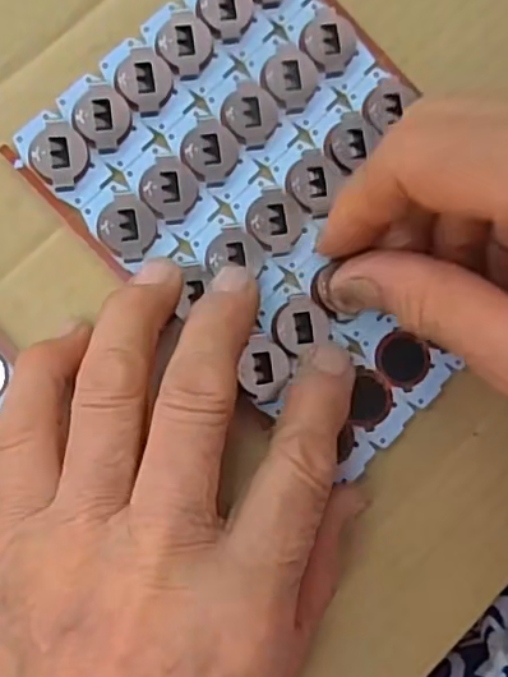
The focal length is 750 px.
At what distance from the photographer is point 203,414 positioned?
18.3cm

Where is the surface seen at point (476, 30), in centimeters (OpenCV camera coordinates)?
(7.5, -10.5, 27.0)

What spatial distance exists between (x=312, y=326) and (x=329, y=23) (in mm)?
98

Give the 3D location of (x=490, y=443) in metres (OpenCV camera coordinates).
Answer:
(0.077, 0.035, 0.251)

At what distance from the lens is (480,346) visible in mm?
205

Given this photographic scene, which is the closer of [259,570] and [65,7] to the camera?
[259,570]

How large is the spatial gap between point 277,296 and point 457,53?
0.107 metres

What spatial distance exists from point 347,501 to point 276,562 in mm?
50

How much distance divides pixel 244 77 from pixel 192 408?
0.394 feet

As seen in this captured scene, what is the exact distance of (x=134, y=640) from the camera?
0.539 ft

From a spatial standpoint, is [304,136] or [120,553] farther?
[304,136]

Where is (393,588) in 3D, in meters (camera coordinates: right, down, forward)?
(0.044, 0.079, 0.237)

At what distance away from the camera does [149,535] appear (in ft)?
0.564

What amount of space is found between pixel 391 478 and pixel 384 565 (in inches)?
1.08

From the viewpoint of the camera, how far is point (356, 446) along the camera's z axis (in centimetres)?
23.9

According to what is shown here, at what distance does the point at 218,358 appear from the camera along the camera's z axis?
0.194m

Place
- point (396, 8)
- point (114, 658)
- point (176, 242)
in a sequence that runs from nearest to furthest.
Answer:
point (114, 658) < point (176, 242) < point (396, 8)

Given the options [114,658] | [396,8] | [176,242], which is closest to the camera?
[114,658]

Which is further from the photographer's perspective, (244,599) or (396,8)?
(396,8)

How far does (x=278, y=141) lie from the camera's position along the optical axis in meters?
0.246

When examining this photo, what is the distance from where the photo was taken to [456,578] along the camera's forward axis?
0.243m

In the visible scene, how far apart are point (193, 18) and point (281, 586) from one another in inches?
6.89

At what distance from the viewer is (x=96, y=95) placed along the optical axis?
0.766ft
